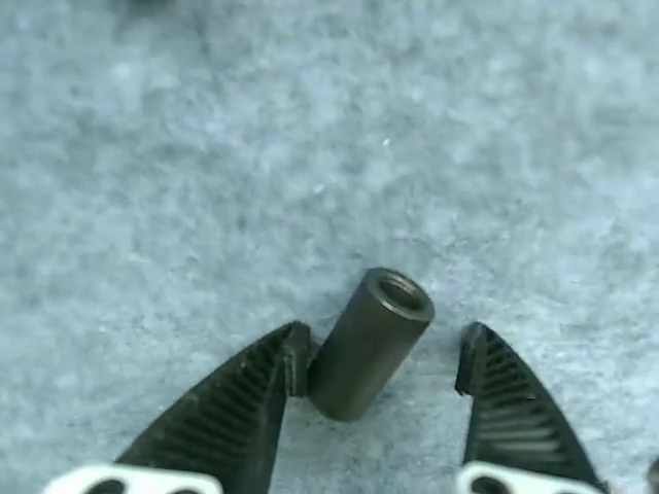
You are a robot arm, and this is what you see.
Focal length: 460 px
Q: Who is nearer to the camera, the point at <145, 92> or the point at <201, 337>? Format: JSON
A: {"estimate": "point at <145, 92>"}
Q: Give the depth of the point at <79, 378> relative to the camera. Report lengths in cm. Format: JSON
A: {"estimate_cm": 11.9}
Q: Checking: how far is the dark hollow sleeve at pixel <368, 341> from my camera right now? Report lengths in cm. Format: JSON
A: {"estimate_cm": 9.9}
